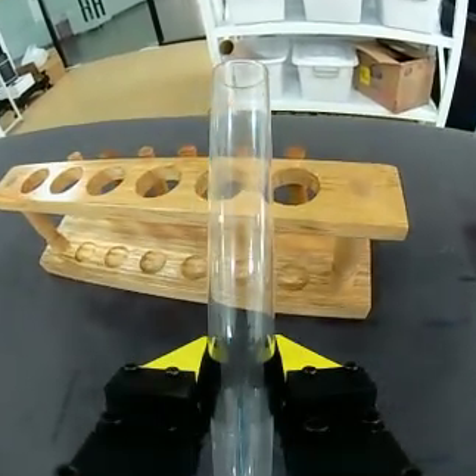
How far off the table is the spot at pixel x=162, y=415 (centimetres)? 9.4 cm
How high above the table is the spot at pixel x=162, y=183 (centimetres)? 8.1 cm
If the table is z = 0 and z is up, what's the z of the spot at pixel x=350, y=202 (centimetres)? 8.6 cm
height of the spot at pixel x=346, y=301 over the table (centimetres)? 1.6 cm
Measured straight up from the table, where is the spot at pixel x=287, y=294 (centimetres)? 1.6 cm
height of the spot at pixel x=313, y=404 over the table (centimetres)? 9.2 cm
